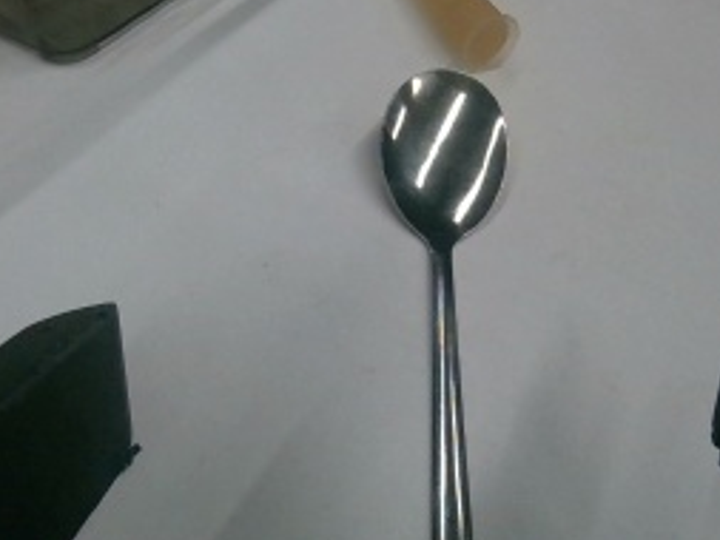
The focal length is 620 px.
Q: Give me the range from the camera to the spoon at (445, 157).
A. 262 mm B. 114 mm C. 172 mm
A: C
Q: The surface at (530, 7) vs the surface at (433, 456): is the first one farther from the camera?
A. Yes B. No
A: A
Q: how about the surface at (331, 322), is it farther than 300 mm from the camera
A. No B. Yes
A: A
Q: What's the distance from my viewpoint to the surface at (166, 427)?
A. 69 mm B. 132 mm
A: B
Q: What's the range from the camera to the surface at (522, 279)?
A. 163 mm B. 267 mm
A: A
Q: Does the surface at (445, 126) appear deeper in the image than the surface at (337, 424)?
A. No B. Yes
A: B
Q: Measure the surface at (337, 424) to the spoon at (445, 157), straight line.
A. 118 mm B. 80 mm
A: B
